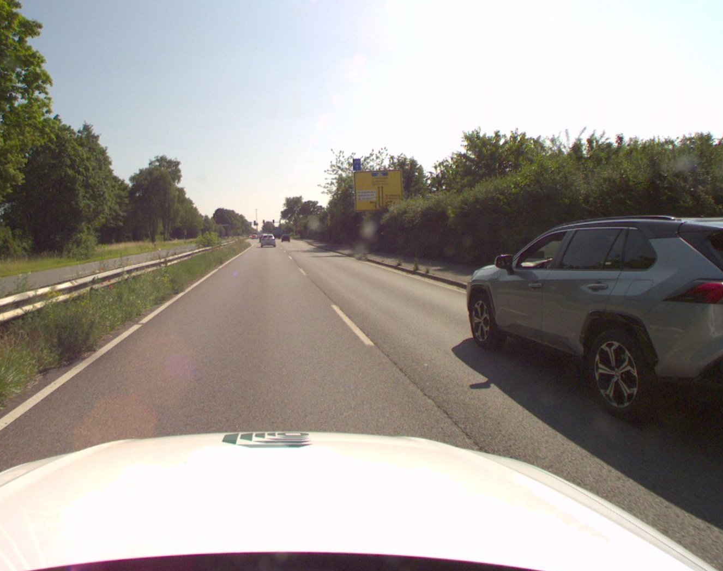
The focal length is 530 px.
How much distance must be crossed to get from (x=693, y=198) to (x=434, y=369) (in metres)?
8.28

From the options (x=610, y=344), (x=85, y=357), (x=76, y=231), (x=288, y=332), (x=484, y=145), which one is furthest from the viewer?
(x=76, y=231)

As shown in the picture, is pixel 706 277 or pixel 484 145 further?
pixel 484 145

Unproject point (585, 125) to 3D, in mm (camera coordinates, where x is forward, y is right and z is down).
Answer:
(19246, 7320, -5426)

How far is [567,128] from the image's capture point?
63.3 ft

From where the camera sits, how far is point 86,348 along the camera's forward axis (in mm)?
6232

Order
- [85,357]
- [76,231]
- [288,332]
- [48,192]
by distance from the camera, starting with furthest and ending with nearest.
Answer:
[76,231], [48,192], [288,332], [85,357]

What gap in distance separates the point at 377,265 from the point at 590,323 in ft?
65.7

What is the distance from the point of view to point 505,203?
19.1 meters

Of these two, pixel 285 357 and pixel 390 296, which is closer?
pixel 285 357

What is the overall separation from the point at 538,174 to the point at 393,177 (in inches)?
937

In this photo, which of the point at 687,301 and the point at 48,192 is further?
the point at 48,192

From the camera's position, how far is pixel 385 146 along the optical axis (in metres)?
54.4

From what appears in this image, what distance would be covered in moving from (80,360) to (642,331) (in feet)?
19.1

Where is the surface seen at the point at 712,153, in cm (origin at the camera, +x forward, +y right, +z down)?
(1219, 694, -272)

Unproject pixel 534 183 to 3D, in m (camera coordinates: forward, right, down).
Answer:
(16.83, 4.94, -3.05)

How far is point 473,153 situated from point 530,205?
11.4 metres

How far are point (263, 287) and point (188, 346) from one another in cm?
775

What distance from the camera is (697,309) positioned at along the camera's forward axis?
411cm

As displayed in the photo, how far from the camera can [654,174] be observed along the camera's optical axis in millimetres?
12688

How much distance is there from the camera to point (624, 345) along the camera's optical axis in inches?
190

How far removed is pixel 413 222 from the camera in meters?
29.7

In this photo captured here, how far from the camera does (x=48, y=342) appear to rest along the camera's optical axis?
19.9 ft
